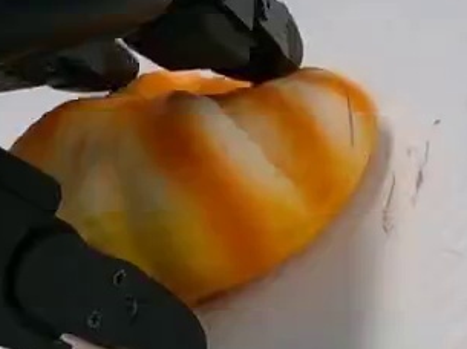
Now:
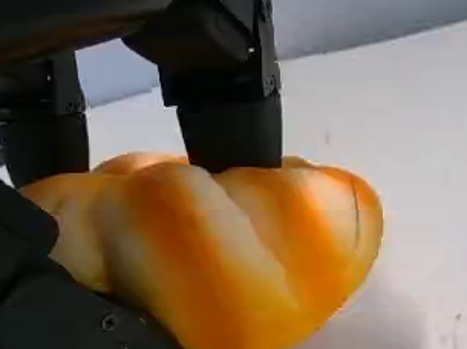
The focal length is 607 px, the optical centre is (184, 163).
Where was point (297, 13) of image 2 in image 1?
out of view
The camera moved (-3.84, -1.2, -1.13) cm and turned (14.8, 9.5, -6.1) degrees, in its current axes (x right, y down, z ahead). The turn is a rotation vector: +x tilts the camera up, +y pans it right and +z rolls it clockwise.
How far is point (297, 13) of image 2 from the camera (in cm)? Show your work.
Same point in image 1: out of view, so can't triangulate
Estimated depth ≈ 42.2 cm
